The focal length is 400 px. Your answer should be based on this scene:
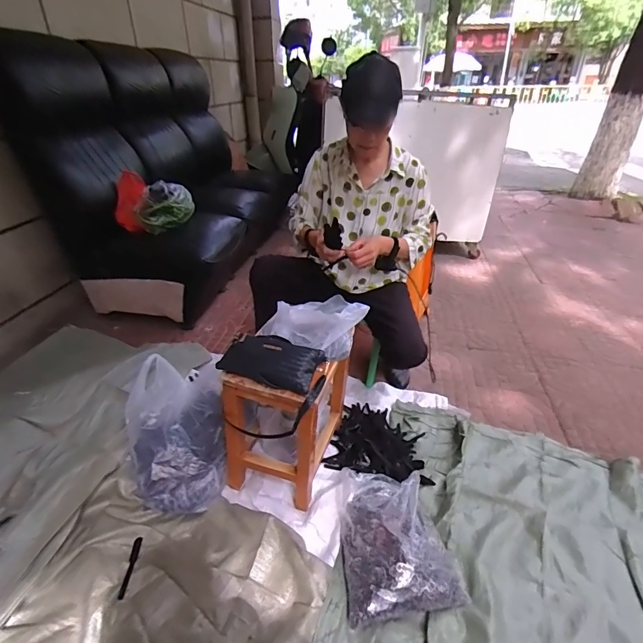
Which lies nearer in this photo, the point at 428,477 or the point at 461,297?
the point at 428,477

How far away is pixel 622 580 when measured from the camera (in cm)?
86.4

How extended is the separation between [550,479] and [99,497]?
3.672 feet

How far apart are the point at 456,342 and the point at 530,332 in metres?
0.334

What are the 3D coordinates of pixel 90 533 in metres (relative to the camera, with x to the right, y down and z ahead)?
(-0.502, 0.461, 0.867)

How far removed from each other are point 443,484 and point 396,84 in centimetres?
103.4

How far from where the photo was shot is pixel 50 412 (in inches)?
39.55

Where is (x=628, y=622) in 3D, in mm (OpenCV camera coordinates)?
(614, 603, 798)

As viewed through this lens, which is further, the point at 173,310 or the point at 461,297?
the point at 461,297

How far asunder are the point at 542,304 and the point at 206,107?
2288mm

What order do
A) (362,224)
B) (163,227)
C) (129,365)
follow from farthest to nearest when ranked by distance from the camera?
(163,227) → (362,224) → (129,365)

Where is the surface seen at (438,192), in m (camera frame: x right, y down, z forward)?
(0.617, -0.681, 2.107)

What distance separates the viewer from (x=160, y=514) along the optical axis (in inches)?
36.68

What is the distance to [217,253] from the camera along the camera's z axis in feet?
4.942

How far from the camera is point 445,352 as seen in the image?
5.118 feet

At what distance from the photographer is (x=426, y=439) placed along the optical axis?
1.157 m

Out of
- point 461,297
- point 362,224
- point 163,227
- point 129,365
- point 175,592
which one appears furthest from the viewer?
point 461,297

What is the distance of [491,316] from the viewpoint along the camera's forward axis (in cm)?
179.5

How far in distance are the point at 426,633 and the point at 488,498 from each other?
0.382m

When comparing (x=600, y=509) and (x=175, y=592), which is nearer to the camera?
(x=175, y=592)

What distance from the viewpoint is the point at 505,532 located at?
3.133 feet

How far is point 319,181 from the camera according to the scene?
1.281m

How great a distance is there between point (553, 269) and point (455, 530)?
1709mm
